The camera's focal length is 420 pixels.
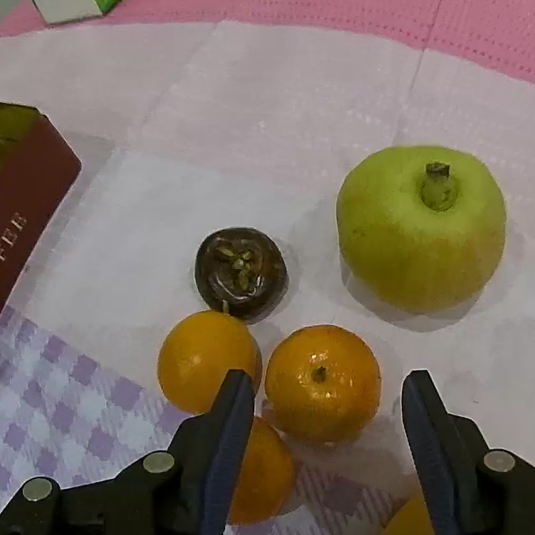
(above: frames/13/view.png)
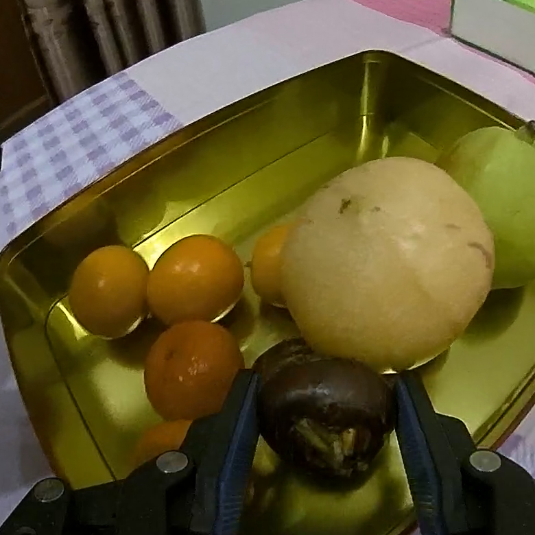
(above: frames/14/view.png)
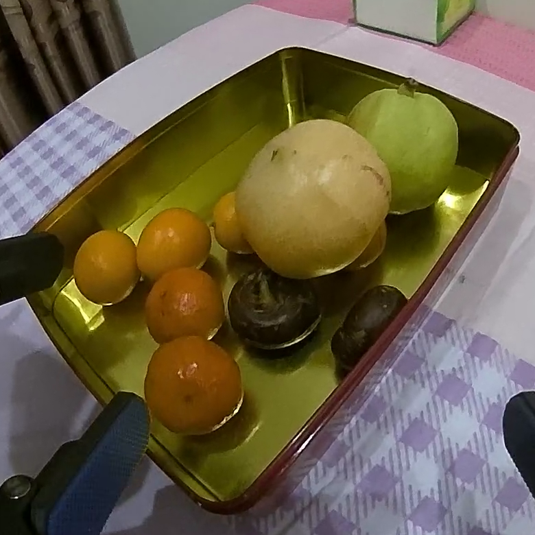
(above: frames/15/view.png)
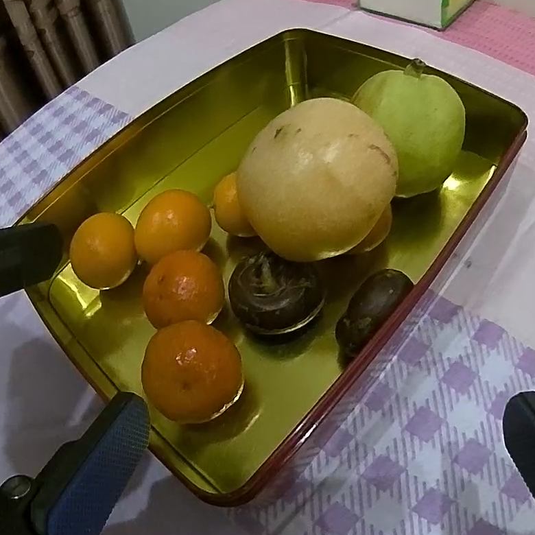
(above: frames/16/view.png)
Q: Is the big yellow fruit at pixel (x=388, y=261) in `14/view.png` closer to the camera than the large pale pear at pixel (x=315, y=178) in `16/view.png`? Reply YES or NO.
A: YES
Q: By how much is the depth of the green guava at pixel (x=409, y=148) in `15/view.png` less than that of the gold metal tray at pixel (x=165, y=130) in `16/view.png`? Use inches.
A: 1.3
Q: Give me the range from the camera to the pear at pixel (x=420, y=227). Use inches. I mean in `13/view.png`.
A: 4.9
